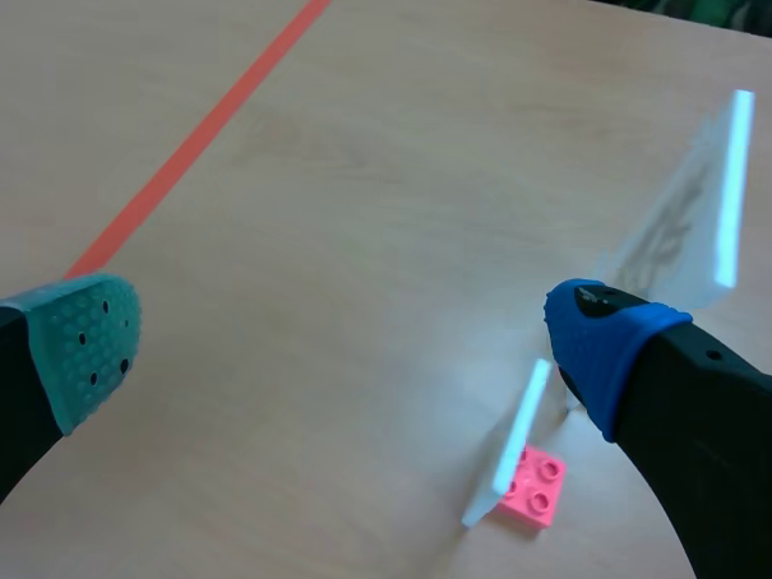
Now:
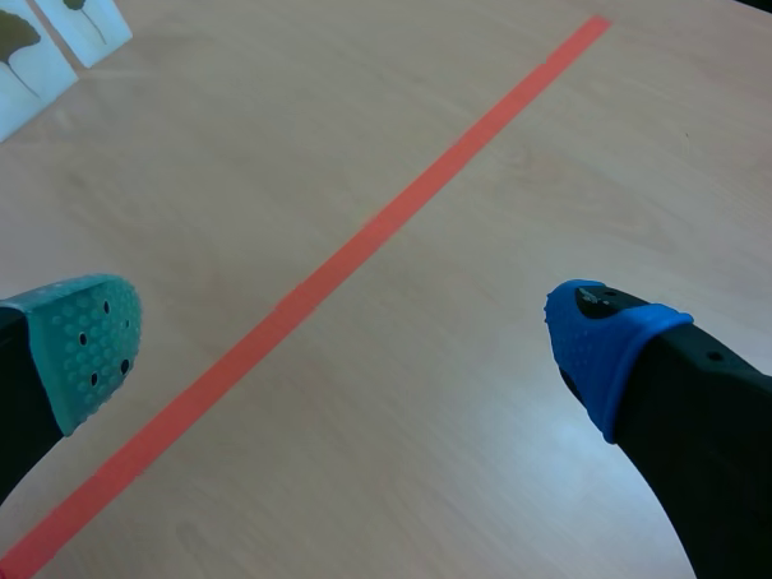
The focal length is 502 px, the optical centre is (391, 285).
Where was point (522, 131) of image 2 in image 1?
[260, 105]
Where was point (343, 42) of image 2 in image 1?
[74, 57]
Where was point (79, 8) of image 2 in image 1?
out of view
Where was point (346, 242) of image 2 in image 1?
[95, 242]
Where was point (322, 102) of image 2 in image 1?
[56, 117]
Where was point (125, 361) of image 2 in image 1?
on the gripper
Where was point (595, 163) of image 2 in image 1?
[330, 119]
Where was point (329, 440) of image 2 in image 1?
[97, 432]
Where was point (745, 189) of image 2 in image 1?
[461, 113]
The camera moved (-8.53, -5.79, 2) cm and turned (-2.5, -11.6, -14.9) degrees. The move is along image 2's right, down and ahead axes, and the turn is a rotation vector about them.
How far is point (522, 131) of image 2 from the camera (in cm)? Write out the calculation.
Match in image 1: (260, 105)
Lens distortion: small
Corrected for the turn = (260, 105) rotated by (2.5, 11.6, 14.9) degrees = (415, 70)
Parallax in x = 415 - 522 = -107 px
Pixels from centre = 415 - 391 = 24 px
Depth = (focal length * move right - pixels from centre * move ahead) / parallax = (502 * (-8.53) - 24 * 2) / (-107) = (-4282.06 - 48) / (-107) = -4330.06 / (-107) = 40.5 cm
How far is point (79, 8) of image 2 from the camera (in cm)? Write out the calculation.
Match in image 1: out of view, so can't triangulate
Depth by eye: about 42.0 cm
